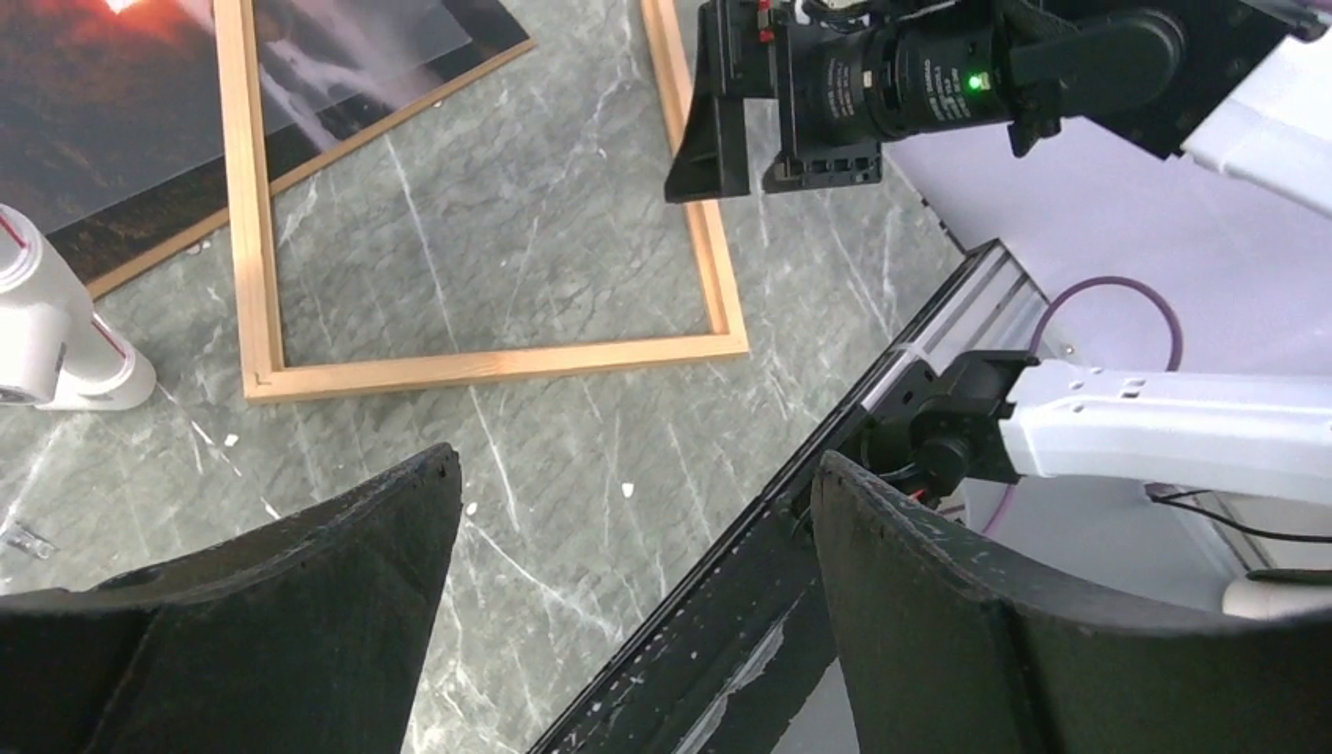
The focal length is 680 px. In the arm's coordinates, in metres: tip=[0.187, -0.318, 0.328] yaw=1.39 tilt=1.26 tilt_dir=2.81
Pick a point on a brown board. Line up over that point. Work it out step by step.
Brown board: pixel (113, 172)
Going straight down, the gripper lands at: (446, 561)
Gap right in the image ≈ -0.214 m
Gap up in the image ≈ 0.211 m
Image right, in the arm's axes = (cos(yaw), sin(yaw)) = (cos(1.39), sin(1.39)) = (0.180, 0.984)
Image up, in the arm's axes = (-sin(yaw), cos(yaw)) = (-0.984, 0.180)
Move = gap right * image right + gap up * image up = -0.214 * (0.180, 0.984) + 0.211 * (-0.984, 0.180) = (-0.246, -0.173) m
Target = tip + move = (0.187, -0.318) + (-0.246, -0.173) = (-0.059, -0.491) m
Distance to move = sqrt((-0.246)^2 + (-0.173)^2) = 0.301 m
Already lined up (within 0.02 m)? 0.301 >= 0.02, so no
